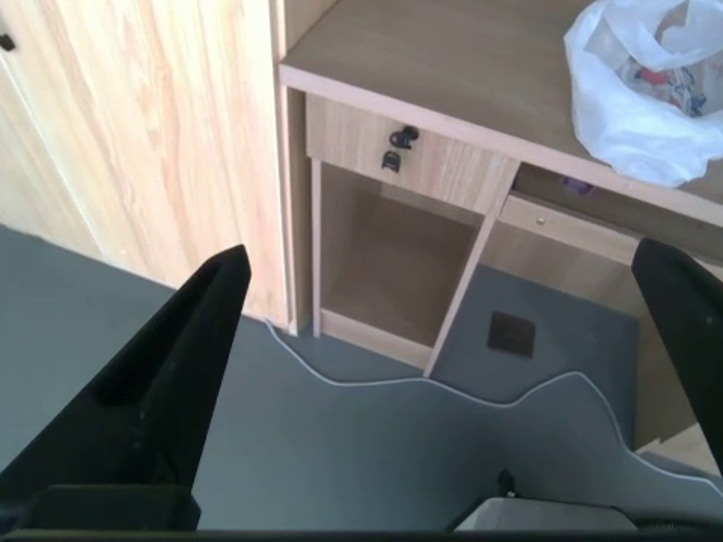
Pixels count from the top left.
(1) Which is farther away in this picture, pixel (469,29) or pixel (44,413)?
Solution: pixel (44,413)
(2) Compared with pixel (553,185), is pixel (354,286) closer to the camera? True or false?
Solution: false
(3) What is the depth value of pixel (705,41)? Answer in cm.
Solution: ~65.7 cm
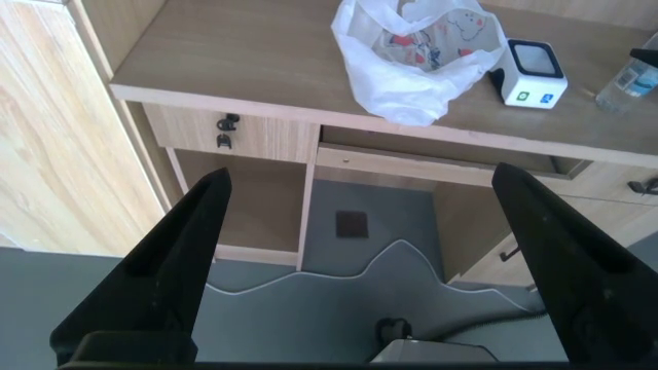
(4) Which is farther away in this picture, pixel (173,162) or pixel (474,241)?
Solution: pixel (474,241)
(5) Compared with pixel (437,98), is pixel (293,282) closer to the camera? True or false?
Solution: false
(6) What is the depth value of pixel (508,316)? Answer in cm.
Solution: ~112.2 cm
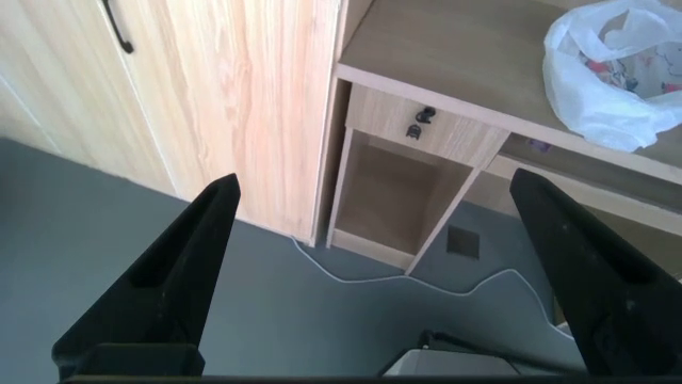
(7) Which is farther away in this picture, pixel (68,254) or pixel (660,210)?
Solution: pixel (68,254)
(8) Compared with pixel (292,98), is pixel (44,299) closer to the camera? True or false?
Solution: false
(9) What is the depth value of pixel (64,147)? Answer in cm.
Solution: ~111.6 cm
